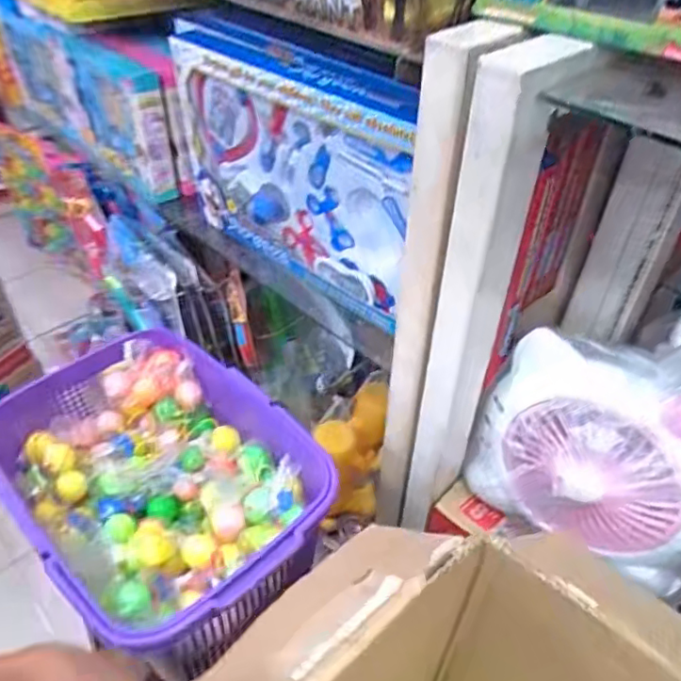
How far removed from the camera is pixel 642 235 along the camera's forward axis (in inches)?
28.05

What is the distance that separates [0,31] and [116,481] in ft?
3.180

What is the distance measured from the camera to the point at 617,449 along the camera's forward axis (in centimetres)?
58.3

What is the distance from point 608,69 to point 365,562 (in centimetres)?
42.9

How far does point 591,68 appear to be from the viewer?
0.460 m

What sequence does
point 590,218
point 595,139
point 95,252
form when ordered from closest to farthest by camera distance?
point 595,139 < point 590,218 < point 95,252

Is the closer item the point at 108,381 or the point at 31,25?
the point at 108,381

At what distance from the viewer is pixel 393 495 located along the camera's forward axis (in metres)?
0.750

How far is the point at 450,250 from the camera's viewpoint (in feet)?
1.742

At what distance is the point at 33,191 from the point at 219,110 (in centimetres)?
99.7

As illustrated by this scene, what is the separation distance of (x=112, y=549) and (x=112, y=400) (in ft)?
0.670

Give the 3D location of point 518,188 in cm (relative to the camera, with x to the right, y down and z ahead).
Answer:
(14.3, -12.1, 48.6)

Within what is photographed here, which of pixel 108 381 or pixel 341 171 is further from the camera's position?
pixel 108 381

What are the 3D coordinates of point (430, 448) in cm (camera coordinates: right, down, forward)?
(10.6, 12.7, 70.3)

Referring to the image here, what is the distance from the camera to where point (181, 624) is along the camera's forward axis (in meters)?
0.537

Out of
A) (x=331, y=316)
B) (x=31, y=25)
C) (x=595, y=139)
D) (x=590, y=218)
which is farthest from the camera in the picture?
(x=31, y=25)

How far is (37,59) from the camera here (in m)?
1.123

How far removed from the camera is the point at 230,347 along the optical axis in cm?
119.5

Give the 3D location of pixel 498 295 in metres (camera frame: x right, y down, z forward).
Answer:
(0.151, -0.043, 0.575)

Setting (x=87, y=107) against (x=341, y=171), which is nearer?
(x=341, y=171)

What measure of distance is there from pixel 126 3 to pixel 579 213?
695mm

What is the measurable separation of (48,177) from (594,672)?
146.1 centimetres

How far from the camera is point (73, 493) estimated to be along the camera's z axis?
73.8 centimetres
